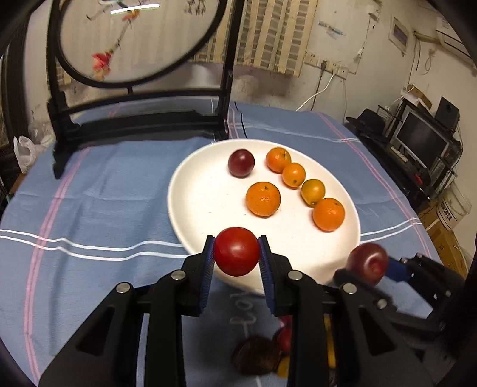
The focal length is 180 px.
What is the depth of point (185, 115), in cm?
30.1
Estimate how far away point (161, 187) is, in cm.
24.7
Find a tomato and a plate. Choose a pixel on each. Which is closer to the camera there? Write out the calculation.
Tomato: at (236, 251), depth ≈ 10.2 cm
Plate: at (184, 190), depth ≈ 22.2 cm
Comparison: 10.2 < 22.2
Answer: tomato
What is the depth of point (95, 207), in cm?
19.9
